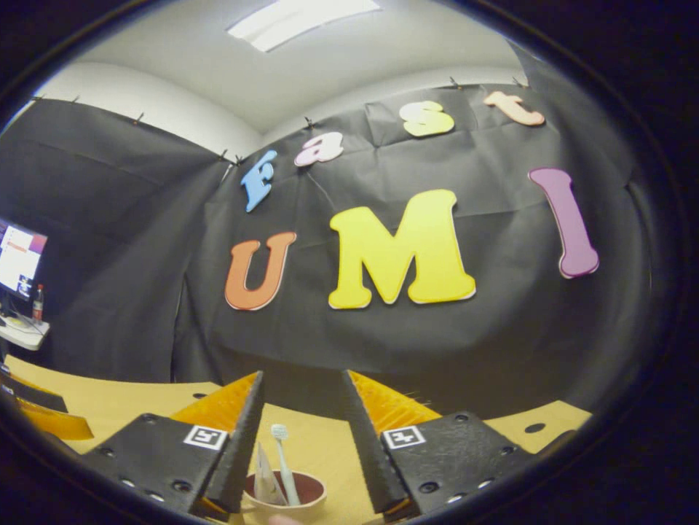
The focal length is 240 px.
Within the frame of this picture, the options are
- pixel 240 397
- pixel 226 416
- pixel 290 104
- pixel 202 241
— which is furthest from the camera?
pixel 290 104

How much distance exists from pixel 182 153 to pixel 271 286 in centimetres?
122.4

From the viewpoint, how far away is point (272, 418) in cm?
45.8

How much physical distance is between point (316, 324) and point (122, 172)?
1341mm

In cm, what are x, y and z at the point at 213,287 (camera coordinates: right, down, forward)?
(-58.8, 12.4, 88.8)

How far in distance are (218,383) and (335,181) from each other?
97.0cm

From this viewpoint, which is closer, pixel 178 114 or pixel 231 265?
pixel 231 265

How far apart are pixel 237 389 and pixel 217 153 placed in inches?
71.34

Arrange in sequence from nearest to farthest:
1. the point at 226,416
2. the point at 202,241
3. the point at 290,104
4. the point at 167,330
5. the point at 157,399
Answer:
the point at 226,416, the point at 157,399, the point at 167,330, the point at 202,241, the point at 290,104

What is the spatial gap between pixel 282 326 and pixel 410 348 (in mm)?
378

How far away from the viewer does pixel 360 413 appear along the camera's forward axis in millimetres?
89

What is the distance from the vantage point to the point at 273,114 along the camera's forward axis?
6.123ft

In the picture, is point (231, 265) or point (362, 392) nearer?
point (362, 392)

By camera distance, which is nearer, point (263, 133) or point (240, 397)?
point (240, 397)

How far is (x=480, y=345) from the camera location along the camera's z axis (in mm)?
420

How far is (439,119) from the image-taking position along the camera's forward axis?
693 millimetres

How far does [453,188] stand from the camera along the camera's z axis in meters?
0.588

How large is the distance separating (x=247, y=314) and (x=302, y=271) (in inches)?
10.67

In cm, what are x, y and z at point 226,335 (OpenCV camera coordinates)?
(-44.6, 30.7, 73.4)

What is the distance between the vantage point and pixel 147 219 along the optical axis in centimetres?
85.3

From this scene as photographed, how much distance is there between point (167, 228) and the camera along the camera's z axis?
0.955 m

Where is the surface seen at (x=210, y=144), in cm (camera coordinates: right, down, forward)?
(-109.7, -115.6, 145.2)

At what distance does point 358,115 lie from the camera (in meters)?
0.914
